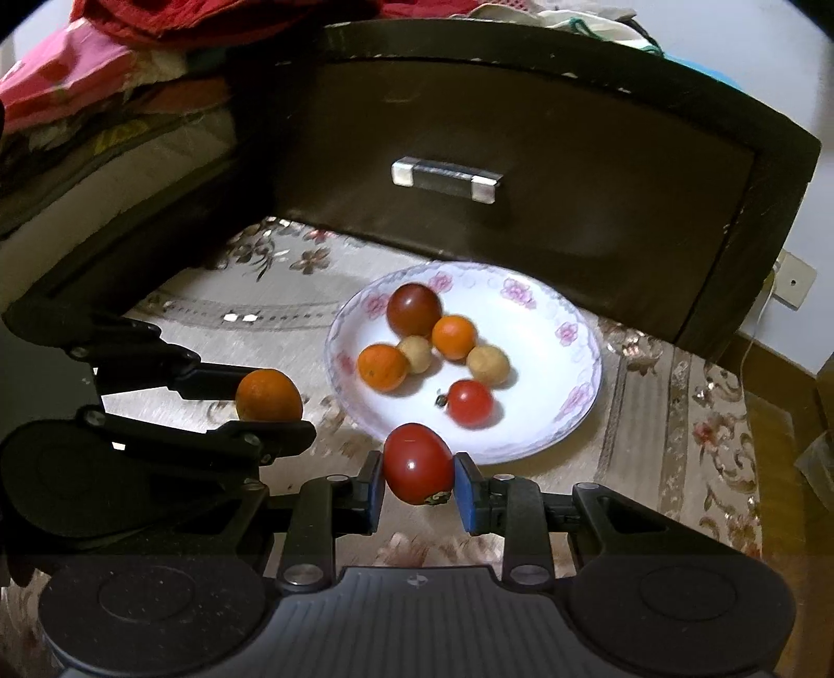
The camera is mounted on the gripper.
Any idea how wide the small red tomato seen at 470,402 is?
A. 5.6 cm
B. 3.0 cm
B

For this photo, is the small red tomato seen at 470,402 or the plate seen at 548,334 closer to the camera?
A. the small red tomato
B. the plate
A

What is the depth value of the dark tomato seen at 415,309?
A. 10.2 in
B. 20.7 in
A

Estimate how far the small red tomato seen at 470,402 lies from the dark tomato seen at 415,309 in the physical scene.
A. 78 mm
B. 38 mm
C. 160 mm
A

